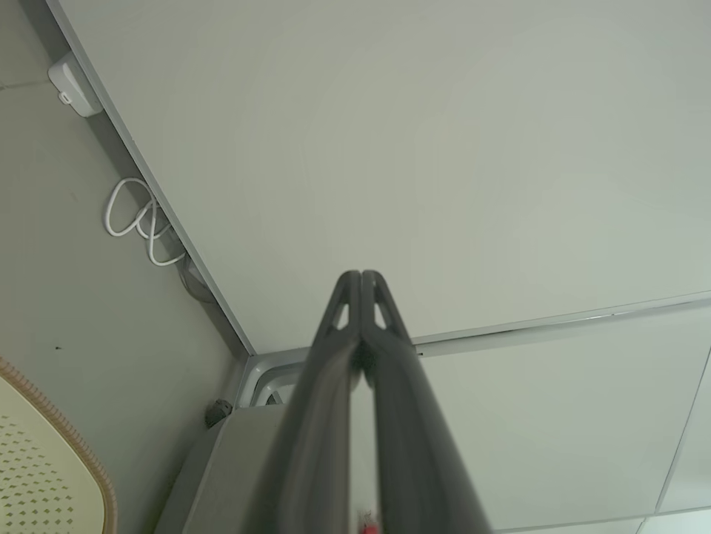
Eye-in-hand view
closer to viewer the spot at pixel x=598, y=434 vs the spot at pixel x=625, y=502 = the spot at pixel x=598, y=434
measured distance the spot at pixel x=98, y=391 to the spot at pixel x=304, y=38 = 65 centimetres
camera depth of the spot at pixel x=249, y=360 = 99 centimetres
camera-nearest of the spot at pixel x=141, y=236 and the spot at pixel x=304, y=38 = the spot at pixel x=304, y=38
